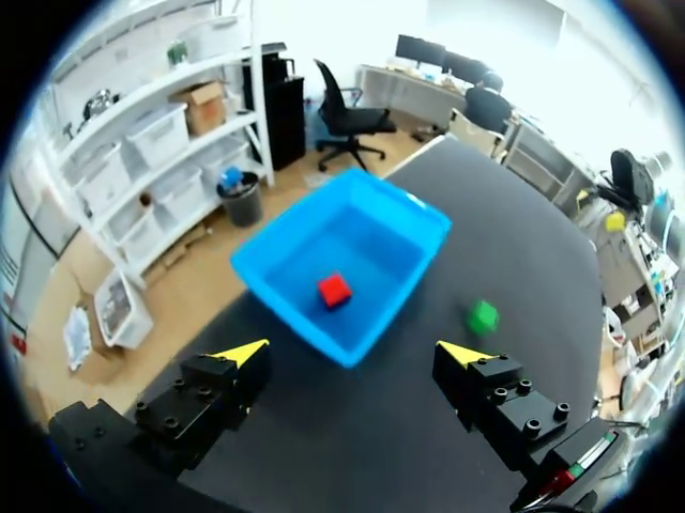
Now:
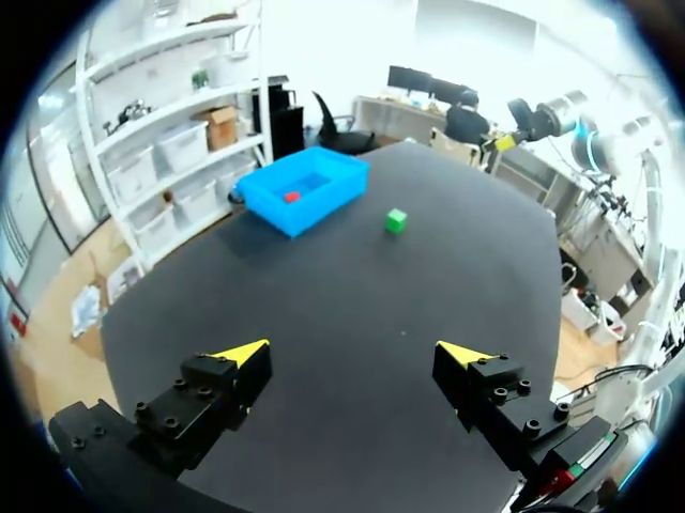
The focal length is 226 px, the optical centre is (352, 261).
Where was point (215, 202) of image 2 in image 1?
[203, 195]
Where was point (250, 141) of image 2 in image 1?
[242, 120]
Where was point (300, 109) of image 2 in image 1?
[299, 80]
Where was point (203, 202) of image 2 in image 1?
[189, 198]
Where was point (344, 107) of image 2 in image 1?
[346, 77]
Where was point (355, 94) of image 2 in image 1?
[359, 63]
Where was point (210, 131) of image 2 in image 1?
[190, 115]
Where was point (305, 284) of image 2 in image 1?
[379, 447]
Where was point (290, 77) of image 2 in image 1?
[288, 45]
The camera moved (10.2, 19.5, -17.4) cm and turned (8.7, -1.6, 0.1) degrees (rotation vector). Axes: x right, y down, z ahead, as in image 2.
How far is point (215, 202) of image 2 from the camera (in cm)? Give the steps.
Same point in image 1: (203, 195)
Lens distortion: too large to triangulate
Depth by eye ≈ 128.8 cm
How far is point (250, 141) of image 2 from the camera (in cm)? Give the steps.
Same point in image 1: (242, 120)
Lens distortion: too large to triangulate
Depth by eye ≈ 124.1 cm
